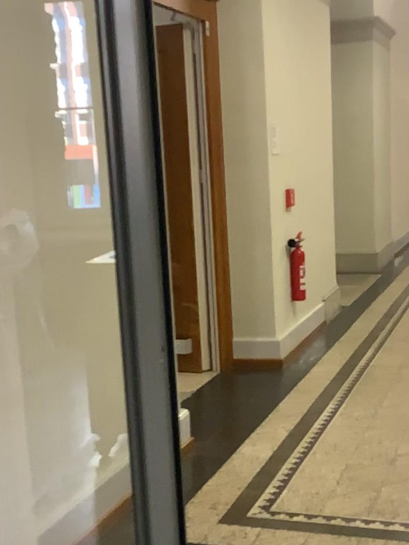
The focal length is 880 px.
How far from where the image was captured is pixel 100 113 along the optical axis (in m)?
1.69

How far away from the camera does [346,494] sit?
3868 millimetres

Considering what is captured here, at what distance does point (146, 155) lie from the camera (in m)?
1.73

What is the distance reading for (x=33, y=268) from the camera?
168 centimetres

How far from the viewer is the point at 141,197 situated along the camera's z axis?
1.72 metres

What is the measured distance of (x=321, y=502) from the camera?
3794mm

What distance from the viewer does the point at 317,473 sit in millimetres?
4139

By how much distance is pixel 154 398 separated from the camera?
1.82 m

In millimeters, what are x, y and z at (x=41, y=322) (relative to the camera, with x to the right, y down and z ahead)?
(-312, 97, 1693)

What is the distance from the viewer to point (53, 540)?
1.77m

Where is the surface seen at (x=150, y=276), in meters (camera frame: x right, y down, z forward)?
(-0.11, 0.01, 1.82)
